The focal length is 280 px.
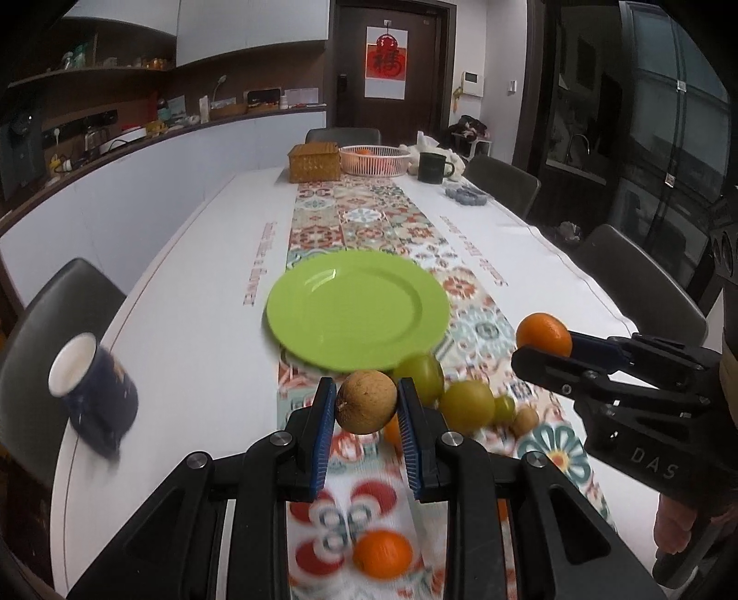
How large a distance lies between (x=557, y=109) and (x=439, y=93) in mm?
1182

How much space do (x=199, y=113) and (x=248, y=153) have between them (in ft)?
1.835

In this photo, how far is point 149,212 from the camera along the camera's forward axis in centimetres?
100.9

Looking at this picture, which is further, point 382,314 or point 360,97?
point 360,97

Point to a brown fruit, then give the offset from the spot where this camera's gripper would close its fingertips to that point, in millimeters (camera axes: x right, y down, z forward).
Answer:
(366,402), offset (0, -1, -25)

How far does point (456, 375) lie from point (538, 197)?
2053 mm

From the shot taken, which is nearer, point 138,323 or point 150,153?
point 138,323

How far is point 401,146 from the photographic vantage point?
3.138ft

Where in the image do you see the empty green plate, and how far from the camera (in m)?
[323, 333], 0.322 m

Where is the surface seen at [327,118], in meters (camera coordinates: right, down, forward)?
(-0.265, -1.358, 1.621)

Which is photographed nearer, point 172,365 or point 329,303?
point 172,365

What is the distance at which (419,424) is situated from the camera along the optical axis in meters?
0.089

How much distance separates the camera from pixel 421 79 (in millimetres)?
1736

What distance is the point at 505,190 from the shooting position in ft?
2.489

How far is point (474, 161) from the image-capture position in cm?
89.9

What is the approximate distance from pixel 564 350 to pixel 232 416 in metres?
0.273

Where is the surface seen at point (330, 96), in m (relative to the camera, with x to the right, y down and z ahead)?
(-0.259, -1.612, 1.644)

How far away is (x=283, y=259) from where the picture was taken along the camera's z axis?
0.449 meters

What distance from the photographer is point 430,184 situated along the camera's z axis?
833 millimetres
